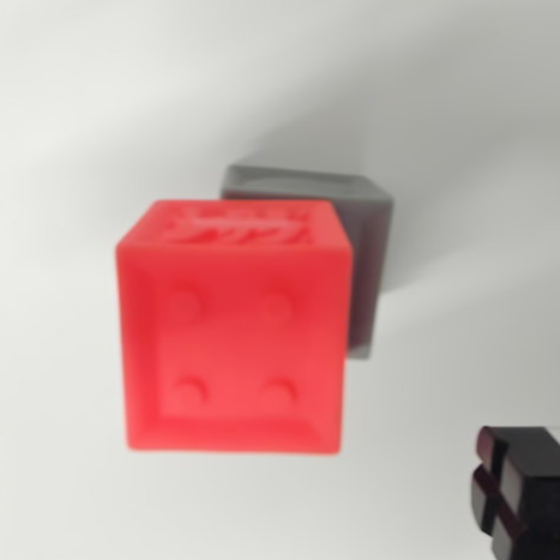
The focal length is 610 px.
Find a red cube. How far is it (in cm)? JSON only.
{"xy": [234, 288], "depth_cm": 13.8}
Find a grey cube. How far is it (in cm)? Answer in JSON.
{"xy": [362, 204], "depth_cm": 18.4}
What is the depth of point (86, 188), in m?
0.237
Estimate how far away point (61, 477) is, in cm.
27.6
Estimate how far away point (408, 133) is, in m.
0.229
